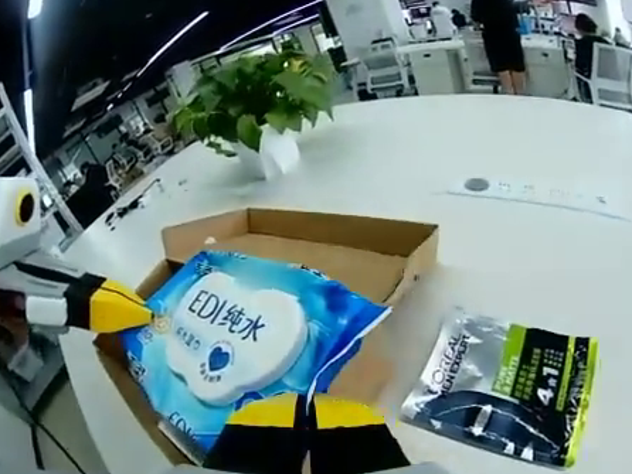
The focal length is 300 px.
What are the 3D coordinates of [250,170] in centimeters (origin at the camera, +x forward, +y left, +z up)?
(71.2, 16.0, 16.6)

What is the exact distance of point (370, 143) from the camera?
2.190ft

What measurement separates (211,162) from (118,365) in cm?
92.2

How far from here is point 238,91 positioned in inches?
21.10

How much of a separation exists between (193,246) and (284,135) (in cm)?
38.1

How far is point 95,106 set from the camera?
4.689m

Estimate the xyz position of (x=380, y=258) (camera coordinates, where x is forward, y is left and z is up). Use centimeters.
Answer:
(33.0, -7.2, -2.3)

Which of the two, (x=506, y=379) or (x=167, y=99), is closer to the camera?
(x=506, y=379)

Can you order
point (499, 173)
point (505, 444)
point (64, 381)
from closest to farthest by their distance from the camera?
point (505, 444)
point (499, 173)
point (64, 381)

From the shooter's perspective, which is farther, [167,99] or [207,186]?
[167,99]

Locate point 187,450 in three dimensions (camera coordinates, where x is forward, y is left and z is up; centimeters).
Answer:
(16.4, 9.5, -15.7)

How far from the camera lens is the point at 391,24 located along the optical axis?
13.348 ft

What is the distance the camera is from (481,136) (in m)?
0.537

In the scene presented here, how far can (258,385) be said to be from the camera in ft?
0.398

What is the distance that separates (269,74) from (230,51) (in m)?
6.738

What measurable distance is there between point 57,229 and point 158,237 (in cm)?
171.7

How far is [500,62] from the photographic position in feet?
6.011

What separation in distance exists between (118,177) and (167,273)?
5.703m

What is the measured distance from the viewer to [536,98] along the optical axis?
0.649m

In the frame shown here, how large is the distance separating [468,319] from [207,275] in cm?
23.2

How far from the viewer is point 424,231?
0.305m

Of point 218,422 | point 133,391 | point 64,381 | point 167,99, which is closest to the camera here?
point 218,422

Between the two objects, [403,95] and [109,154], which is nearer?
[403,95]
